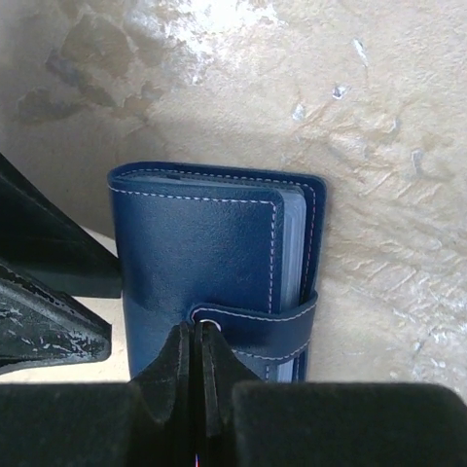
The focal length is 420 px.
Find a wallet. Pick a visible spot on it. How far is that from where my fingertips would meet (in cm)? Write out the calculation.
Where the fingertips would meet: pixel (196, 342), depth ≈ 14.6 cm
Wallet: pixel (201, 253), depth ≈ 14.3 cm
Forward = object depth − fingertip depth = 14.3 − 14.6 = -0.3 cm
Right of the fingertips ≈ 0.2 cm
Down from the fingertips ≈ -3.1 cm
Total distance = √(forward² + right² + down²) = √((-0.3)² + 0.2² + (-3.1)²) = 3.1 cm
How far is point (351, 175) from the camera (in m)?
0.142
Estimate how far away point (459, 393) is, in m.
0.158
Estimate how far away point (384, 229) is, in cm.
14.5
